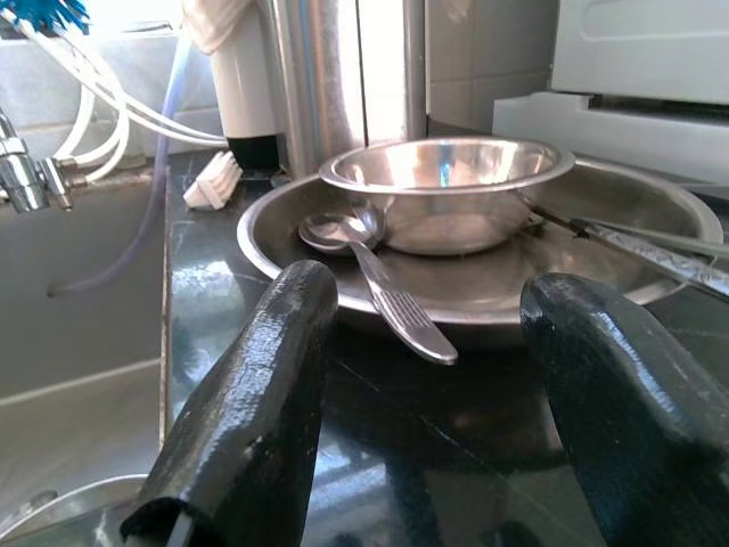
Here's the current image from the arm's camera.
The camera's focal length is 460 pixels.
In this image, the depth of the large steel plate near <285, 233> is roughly 24 cm.
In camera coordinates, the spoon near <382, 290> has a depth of 15 cm.
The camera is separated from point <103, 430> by 46 cm.
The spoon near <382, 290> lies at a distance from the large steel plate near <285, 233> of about 10 cm.
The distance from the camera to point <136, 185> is 46 cm.
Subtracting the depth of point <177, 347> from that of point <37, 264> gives 29 cm.
